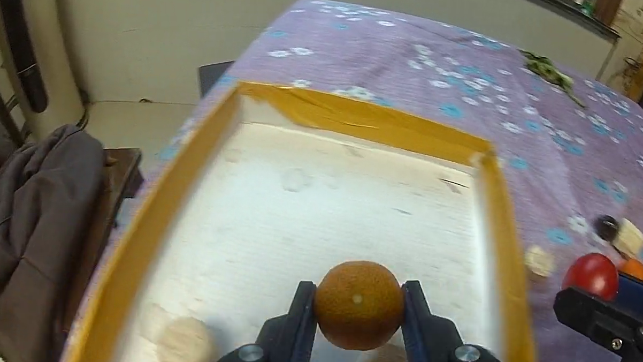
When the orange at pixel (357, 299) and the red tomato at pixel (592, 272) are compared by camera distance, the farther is the red tomato.
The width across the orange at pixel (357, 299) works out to 2.9 cm.
